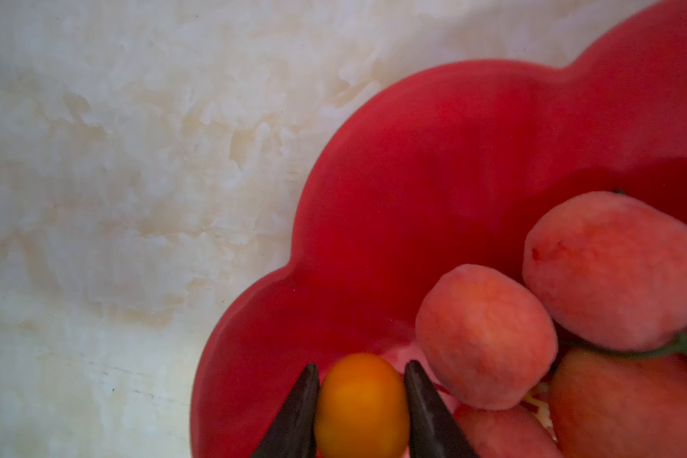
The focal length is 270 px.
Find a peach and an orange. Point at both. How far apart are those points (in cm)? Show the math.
Peach: at (484, 326), depth ~ 7.6 cm
Orange: at (363, 412), depth ~ 7.5 cm
Offset in the image plane ~ 4.1 cm
Depth offset = 7.6 - 7.5 = 0.1 cm
Total distance = sqrt(offset in the image plane**2 + depth offset**2) = sqrt(4.1**2 + 0.1**2) = 4.1 cm
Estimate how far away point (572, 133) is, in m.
0.077
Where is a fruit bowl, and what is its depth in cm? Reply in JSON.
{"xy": [481, 140], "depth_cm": 7.9}
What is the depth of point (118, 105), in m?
0.171
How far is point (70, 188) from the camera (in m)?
0.178
